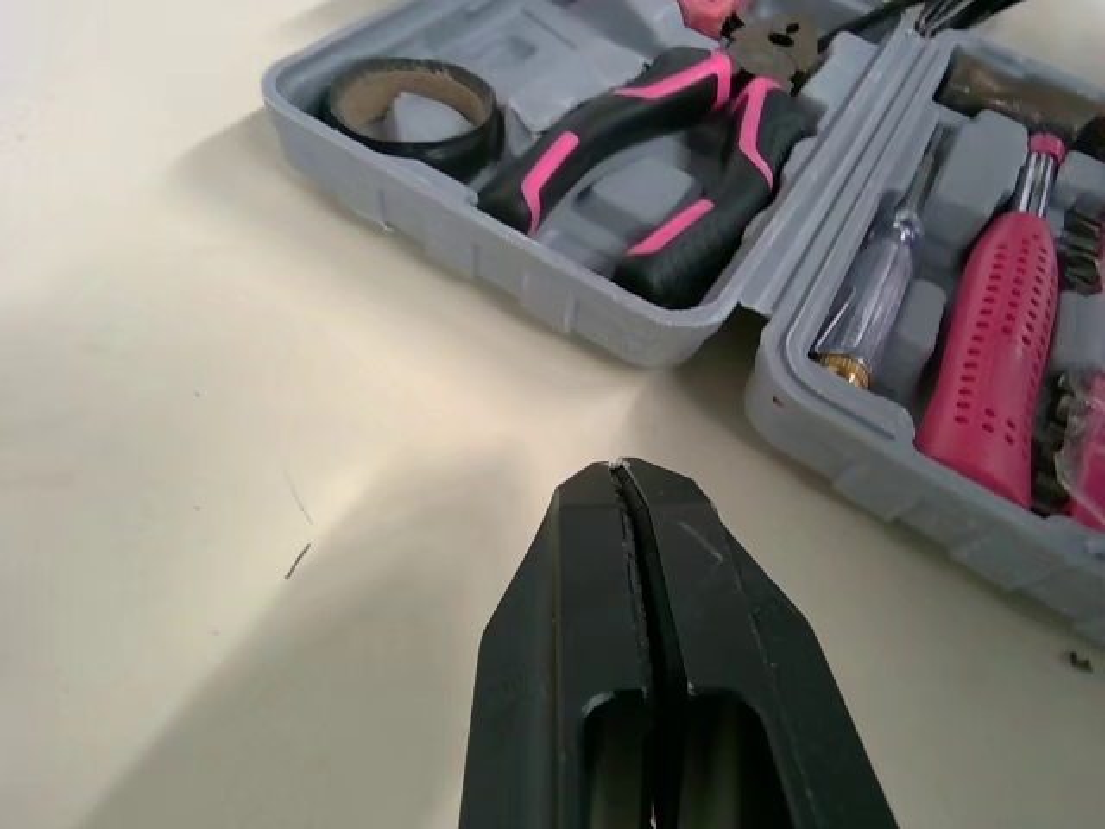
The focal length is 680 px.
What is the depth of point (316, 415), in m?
0.126
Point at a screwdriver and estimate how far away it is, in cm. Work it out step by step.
Location: (876, 284)
Endpoints: (865, 245), (915, 265)
Size in pixels = √((915 - 865)² + (265 - 245)²) = 54 px
Actual size ≈ 1.3 cm
Depth = focal length × actual size / size in pixels = 680 × 1.3 / 54 = 16.4 cm
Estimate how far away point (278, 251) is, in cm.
14.2
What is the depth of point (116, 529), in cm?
11.0
